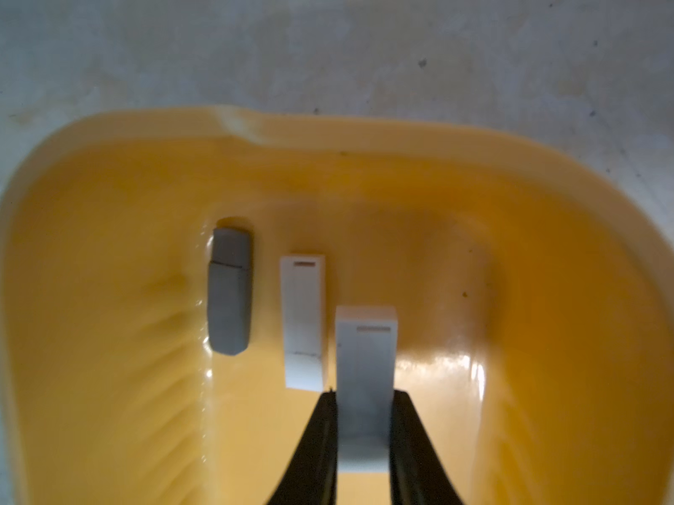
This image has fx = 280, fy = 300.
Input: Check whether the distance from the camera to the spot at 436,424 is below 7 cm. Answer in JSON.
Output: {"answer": false}
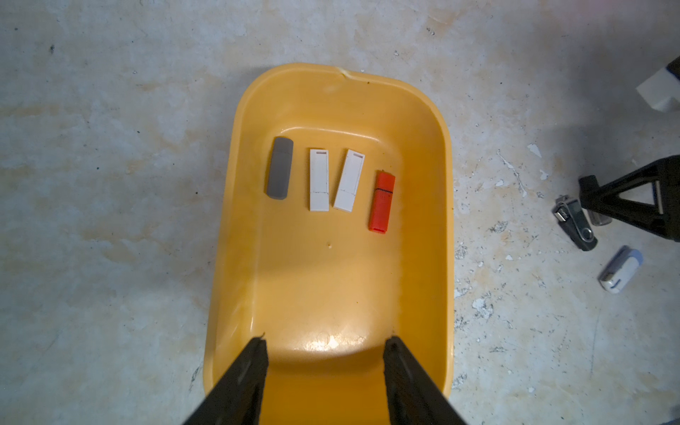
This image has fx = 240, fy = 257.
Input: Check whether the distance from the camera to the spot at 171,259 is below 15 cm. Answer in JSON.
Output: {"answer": false}
